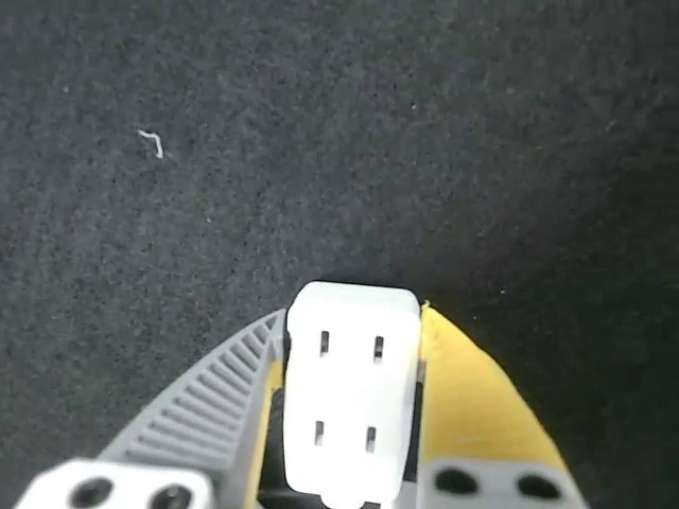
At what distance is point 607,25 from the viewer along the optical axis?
0.13 m

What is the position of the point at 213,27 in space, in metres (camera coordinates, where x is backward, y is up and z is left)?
(-0.147, 0.067, 0.034)

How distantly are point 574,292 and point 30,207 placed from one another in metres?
0.18

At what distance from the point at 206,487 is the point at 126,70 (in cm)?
13.1

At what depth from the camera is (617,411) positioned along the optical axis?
15.2 cm

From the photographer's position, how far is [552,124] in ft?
0.45

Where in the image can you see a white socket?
(350,391)

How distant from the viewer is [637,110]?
0.13 m

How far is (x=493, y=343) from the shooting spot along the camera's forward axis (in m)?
0.15

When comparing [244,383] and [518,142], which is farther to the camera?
[518,142]

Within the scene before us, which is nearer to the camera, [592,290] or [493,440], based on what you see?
[493,440]

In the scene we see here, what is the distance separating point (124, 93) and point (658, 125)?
0.521ft

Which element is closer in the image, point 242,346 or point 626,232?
point 242,346

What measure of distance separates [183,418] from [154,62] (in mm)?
113

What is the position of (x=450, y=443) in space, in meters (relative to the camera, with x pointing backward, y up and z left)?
(-0.084, -0.034, -0.021)

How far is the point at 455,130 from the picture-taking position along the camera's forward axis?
0.14 m

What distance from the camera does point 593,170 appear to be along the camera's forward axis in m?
0.14

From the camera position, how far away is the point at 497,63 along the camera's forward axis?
137mm
